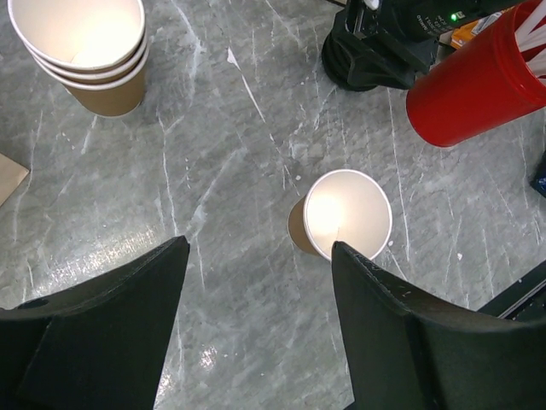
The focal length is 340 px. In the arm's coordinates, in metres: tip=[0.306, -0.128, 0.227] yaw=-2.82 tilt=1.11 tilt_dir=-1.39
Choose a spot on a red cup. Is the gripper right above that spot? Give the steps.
Red cup: at (484, 87)
Going straight down, the gripper lands at: (210, 264)
Gap right in the image ≈ 0.264 m
Gap up in the image ≈ 0.185 m
Image right, in the arm's axes = (cos(yaw), sin(yaw)) = (cos(-2.82), sin(-2.82)) = (-0.949, -0.316)
Image up, in the arm's axes = (-sin(yaw), cos(yaw)) = (0.316, -0.949)
Move = gap right * image right + gap up * image up = 0.264 * (-0.949, -0.316) + 0.185 * (0.316, -0.949) = (-0.192, -0.259) m
Target = tip + move = (0.306, -0.128) + (-0.192, -0.259) = (0.114, -0.387) m
Distance to move = sqrt((-0.192)^2 + (-0.259)^2) = 0.322 m
Lined up (within 0.02 m)? 0.322 >= 0.02, so no
